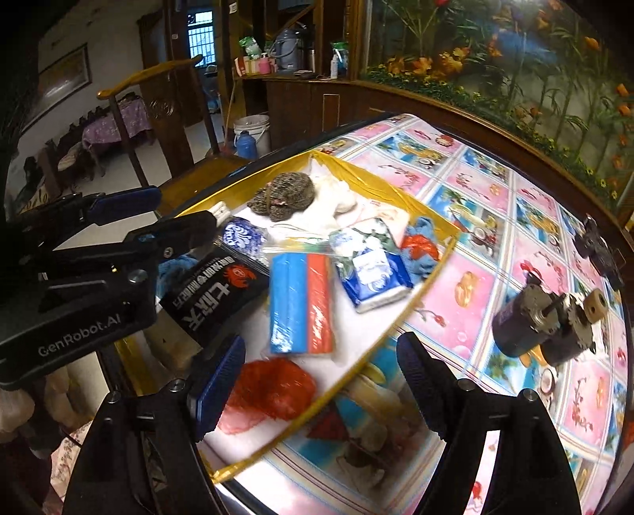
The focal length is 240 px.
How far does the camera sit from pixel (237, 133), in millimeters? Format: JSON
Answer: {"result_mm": 1514}
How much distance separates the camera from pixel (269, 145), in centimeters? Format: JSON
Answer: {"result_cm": 162.2}
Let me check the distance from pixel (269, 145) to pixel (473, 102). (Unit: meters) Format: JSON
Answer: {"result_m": 1.398}
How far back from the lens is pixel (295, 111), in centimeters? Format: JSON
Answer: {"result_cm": 130.4}
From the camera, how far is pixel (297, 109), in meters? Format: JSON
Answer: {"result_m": 1.286}
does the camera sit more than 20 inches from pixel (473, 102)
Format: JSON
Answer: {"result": true}
